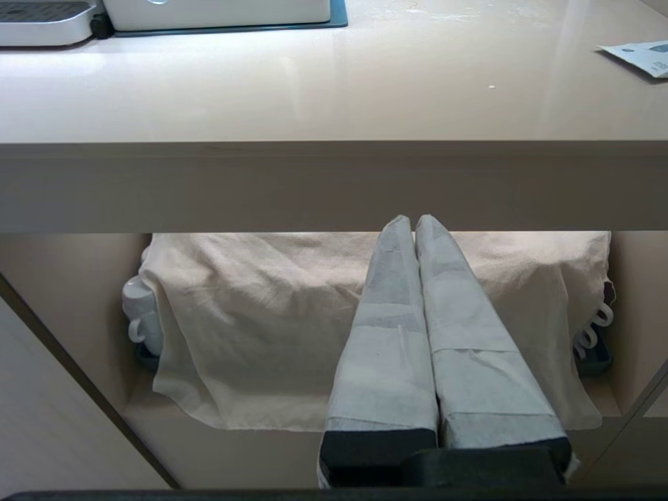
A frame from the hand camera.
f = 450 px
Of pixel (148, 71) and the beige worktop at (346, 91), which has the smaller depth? beige worktop at (346, 91)
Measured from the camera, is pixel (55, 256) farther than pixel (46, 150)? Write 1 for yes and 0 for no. 1
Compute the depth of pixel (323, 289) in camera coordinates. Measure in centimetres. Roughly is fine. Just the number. 70
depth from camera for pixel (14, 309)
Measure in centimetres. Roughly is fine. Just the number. 56
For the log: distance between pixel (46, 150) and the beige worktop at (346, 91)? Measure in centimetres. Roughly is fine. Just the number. 27
